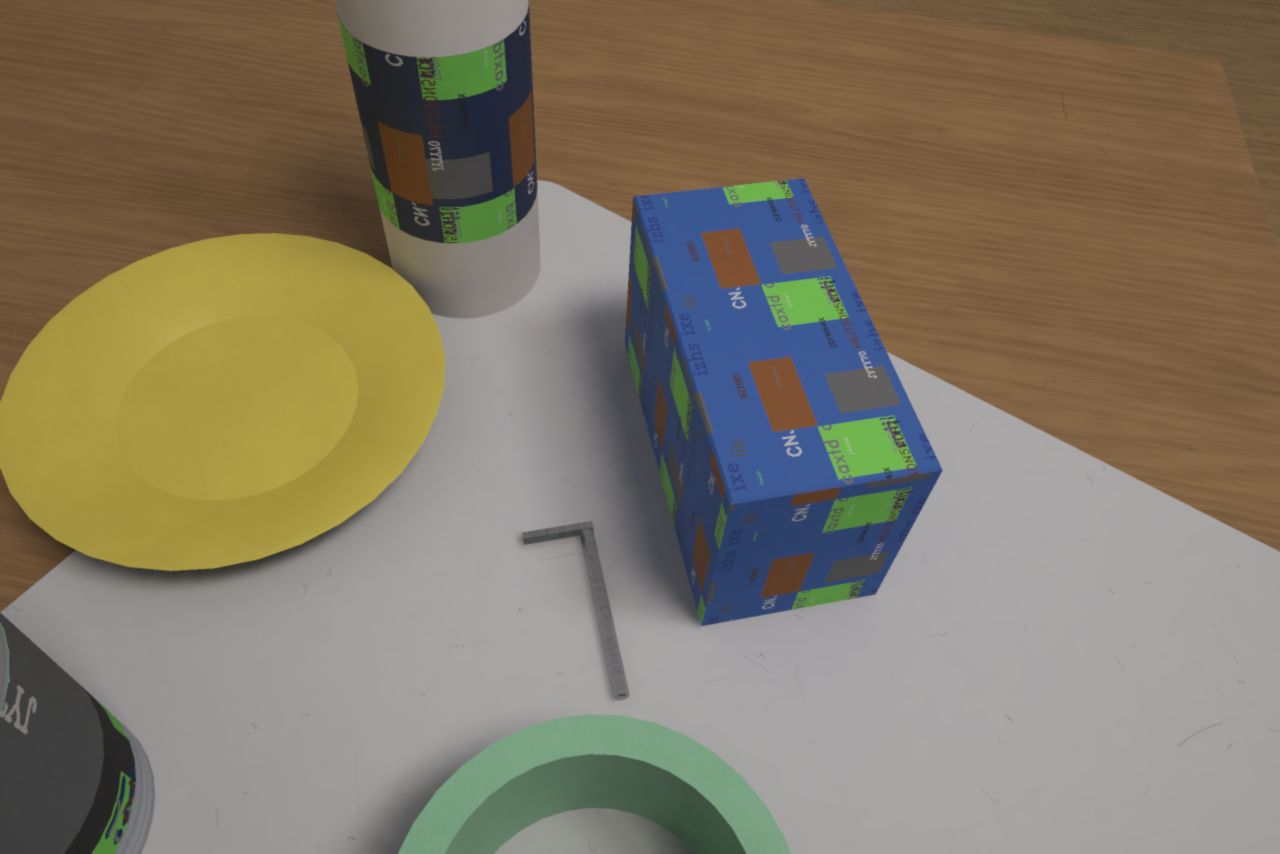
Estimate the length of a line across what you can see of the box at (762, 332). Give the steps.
Real size ≈ 14.0 cm
Edges: (723, 187), (836, 601)
Apparent size = √((836 − 723)² + (601 − 187)²) = 429 px
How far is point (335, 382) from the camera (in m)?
0.36
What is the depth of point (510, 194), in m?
0.35
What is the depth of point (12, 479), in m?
0.31
